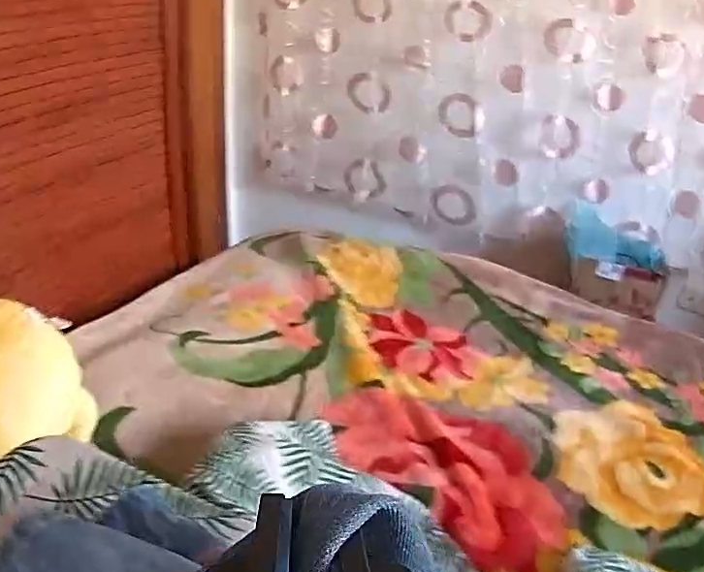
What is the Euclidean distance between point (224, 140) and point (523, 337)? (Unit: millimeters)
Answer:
About 1481 millimetres.
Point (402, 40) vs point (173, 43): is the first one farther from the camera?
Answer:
Yes.
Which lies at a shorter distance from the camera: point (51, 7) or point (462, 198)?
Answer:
Point (51, 7).
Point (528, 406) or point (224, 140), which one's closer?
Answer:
Point (528, 406).
